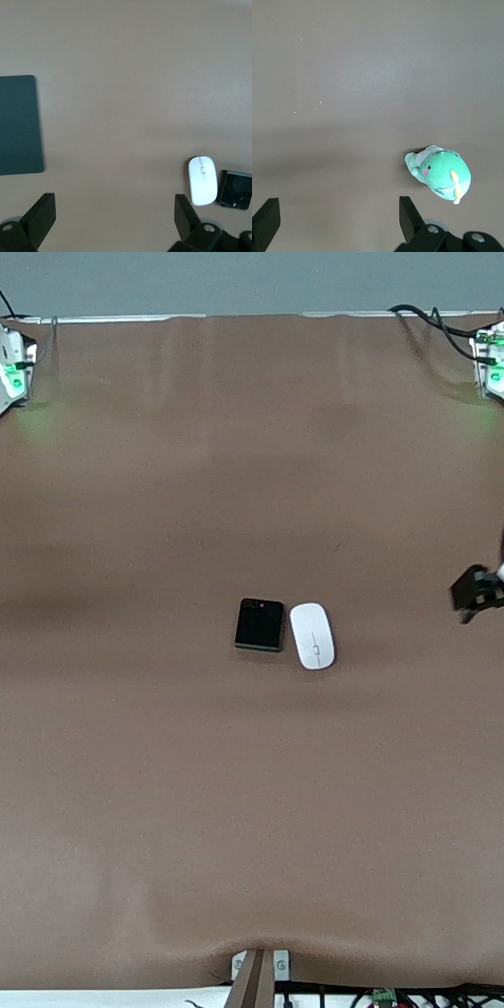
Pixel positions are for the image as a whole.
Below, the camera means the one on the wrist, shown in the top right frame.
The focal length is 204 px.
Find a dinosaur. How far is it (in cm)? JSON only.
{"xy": [440, 173], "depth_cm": 43.6}
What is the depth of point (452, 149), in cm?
60.6
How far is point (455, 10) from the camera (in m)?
0.549
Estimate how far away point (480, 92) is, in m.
0.583
